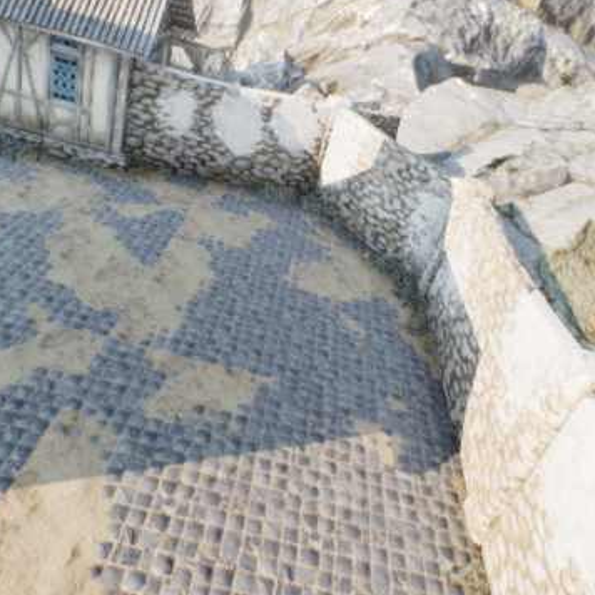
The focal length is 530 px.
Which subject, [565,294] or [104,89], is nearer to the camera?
[565,294]

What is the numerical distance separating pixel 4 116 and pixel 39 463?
11.5m

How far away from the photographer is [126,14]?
13305 mm

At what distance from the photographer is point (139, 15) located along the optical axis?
43.6ft

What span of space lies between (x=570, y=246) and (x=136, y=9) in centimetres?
1226

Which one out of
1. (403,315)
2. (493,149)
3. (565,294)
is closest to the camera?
(565,294)

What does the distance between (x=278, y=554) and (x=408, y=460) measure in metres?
2.87

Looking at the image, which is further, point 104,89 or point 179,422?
point 104,89

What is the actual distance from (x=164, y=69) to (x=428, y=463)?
12.0m

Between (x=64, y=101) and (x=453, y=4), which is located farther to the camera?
(x=453, y=4)

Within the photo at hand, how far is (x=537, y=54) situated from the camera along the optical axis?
26782mm

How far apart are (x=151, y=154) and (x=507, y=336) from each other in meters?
11.4

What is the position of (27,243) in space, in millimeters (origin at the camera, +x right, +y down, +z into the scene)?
(-5699, -1193, 11318)

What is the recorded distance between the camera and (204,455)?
321 inches

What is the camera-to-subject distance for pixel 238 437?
8.60 metres

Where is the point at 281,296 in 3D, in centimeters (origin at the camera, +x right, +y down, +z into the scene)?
(-35, -7, 1211)

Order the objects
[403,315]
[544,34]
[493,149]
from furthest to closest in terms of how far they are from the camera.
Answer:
[544,34], [493,149], [403,315]

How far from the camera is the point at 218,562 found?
22.8ft

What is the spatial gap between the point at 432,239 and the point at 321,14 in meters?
24.8

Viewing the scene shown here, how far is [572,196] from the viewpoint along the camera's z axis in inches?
536

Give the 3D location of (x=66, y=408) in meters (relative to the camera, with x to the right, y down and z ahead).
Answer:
(-3.44, 1.61, 8.20)

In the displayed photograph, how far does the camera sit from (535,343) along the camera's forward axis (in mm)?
7796

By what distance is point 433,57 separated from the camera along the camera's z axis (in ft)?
71.8
